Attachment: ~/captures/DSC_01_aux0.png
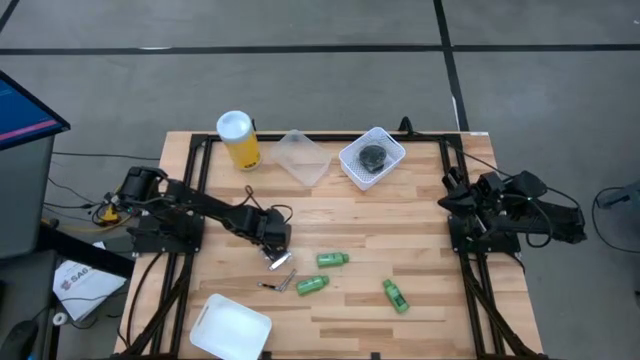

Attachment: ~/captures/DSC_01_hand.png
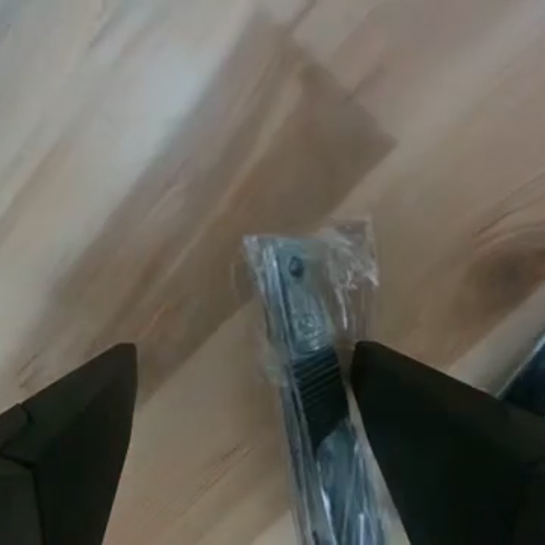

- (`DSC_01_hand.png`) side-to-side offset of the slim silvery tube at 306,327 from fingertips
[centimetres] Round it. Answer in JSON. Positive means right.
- {"right_cm": 1}
